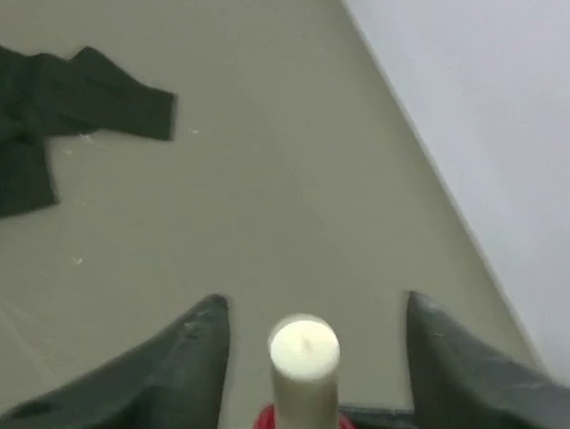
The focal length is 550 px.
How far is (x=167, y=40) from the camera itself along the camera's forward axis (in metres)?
0.628

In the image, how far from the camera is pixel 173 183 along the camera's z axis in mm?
553

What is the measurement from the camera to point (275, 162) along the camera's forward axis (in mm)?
624

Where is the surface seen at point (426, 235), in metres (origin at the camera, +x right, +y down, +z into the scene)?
(0.178, 0.027, 0.684)

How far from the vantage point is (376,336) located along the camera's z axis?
0.584 m

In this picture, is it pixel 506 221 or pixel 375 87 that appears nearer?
pixel 506 221

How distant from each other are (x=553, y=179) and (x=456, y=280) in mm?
168

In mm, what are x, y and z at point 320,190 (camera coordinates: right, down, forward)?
(42, -27, 636)

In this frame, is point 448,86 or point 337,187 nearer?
point 337,187

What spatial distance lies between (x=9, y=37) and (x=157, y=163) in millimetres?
183

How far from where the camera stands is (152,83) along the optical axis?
23.33 inches

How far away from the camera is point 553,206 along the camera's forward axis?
65.1 cm

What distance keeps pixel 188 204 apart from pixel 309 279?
146 millimetres

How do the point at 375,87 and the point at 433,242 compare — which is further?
the point at 375,87

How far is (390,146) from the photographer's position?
0.722 m

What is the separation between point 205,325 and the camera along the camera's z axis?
116mm

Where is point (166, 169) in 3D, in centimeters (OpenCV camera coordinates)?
(-11.8, -4.5, 55.7)

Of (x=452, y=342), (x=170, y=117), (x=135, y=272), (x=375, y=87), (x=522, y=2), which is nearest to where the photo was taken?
(x=452, y=342)

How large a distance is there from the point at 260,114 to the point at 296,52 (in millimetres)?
127

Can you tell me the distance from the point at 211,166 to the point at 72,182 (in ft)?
0.458

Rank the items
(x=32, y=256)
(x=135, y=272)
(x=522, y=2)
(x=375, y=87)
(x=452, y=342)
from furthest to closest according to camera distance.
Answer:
(x=375, y=87)
(x=522, y=2)
(x=135, y=272)
(x=32, y=256)
(x=452, y=342)

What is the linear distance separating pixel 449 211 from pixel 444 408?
66.1cm

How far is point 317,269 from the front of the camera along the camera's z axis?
1.926 ft
